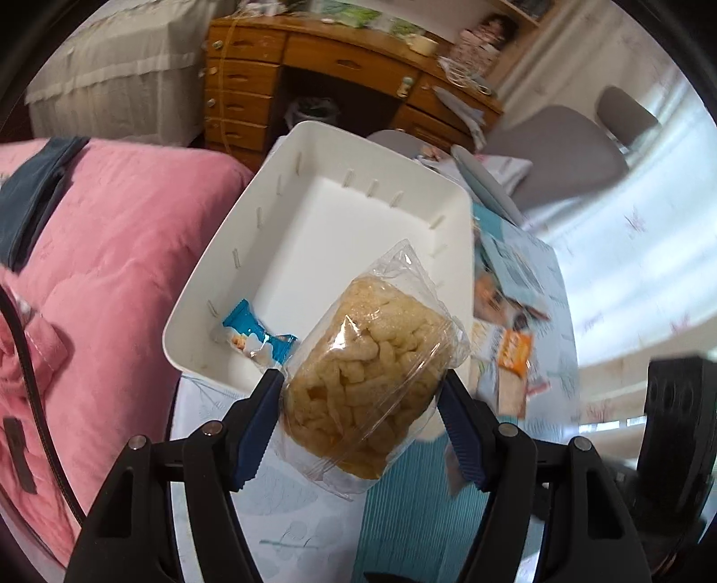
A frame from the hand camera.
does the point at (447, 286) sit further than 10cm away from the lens Yes.
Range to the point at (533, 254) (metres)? 0.498m.
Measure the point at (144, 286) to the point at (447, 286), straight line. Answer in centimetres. 45.4cm.
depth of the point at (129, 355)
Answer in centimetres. 31.7cm.
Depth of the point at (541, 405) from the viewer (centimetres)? 35.9cm.
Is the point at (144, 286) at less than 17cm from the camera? No.
